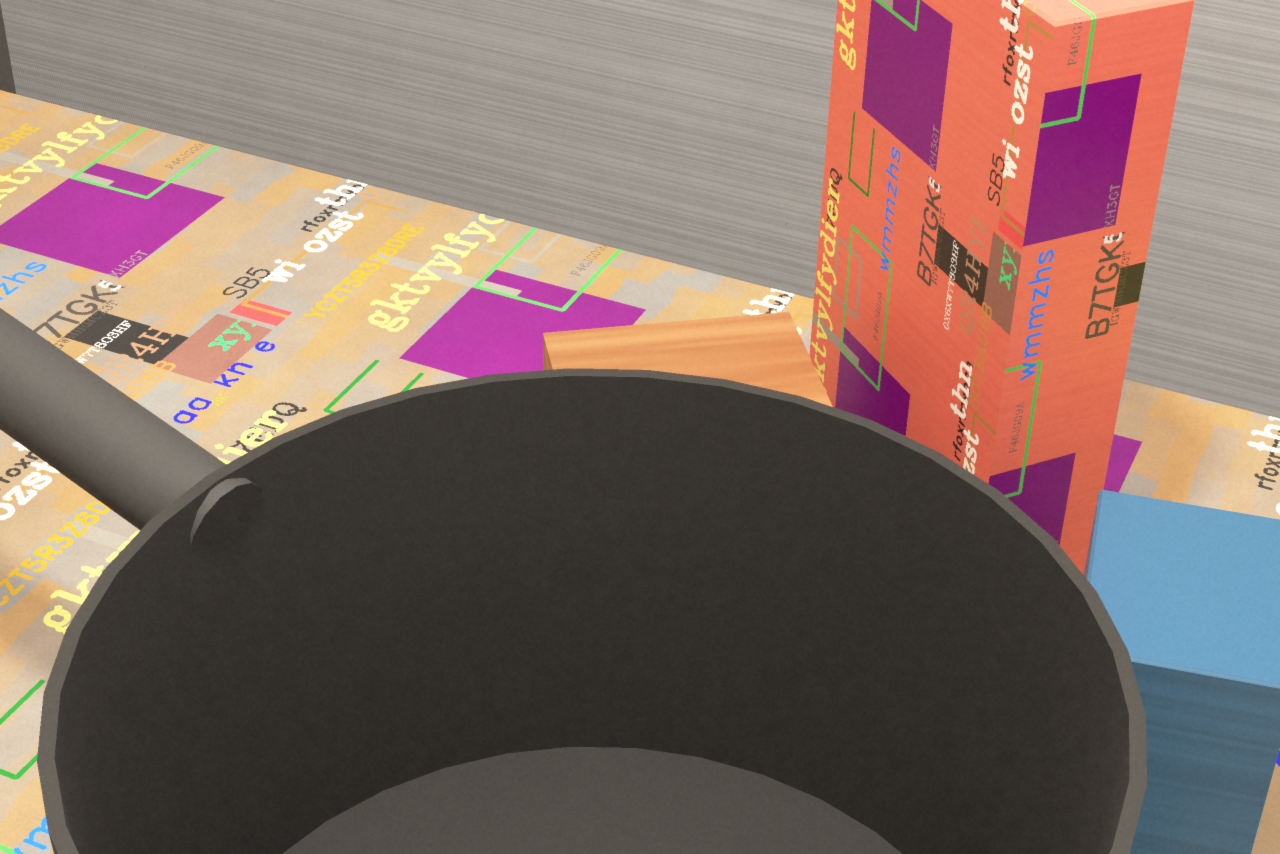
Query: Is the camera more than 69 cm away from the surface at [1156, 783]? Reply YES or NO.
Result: NO
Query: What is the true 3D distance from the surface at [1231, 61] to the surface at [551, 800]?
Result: approx. 44.3 cm
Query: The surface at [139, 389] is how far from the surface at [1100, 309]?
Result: approx. 30.8 cm
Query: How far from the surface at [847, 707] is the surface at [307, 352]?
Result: approx. 25.9 cm
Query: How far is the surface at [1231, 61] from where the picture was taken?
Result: approx. 79.2 cm
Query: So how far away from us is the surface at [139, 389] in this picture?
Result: approx. 65.4 cm
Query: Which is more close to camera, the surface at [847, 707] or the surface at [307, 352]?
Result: the surface at [847, 707]
